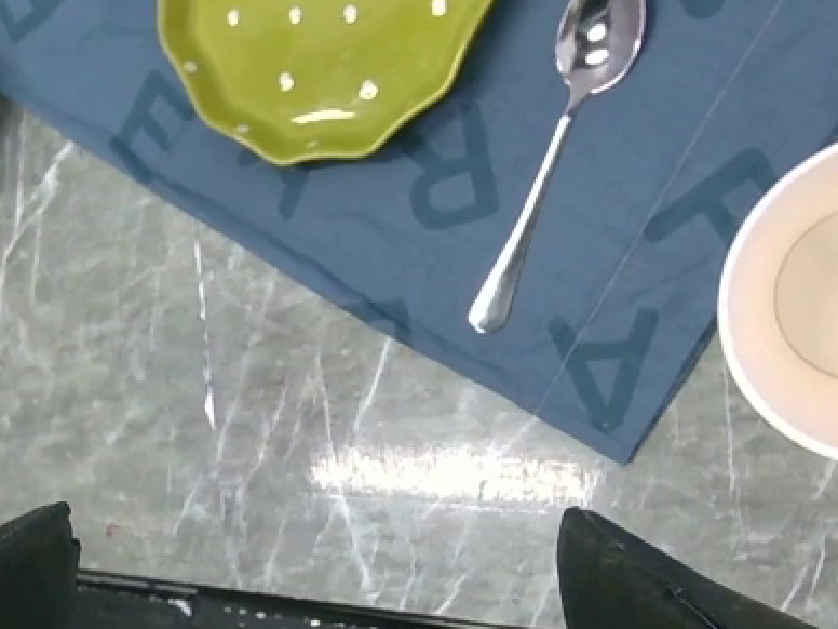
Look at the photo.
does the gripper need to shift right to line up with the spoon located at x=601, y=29 Yes
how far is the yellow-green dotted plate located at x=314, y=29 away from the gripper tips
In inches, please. It measures 14 inches.
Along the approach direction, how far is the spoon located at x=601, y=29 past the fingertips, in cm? About 28 centimetres.
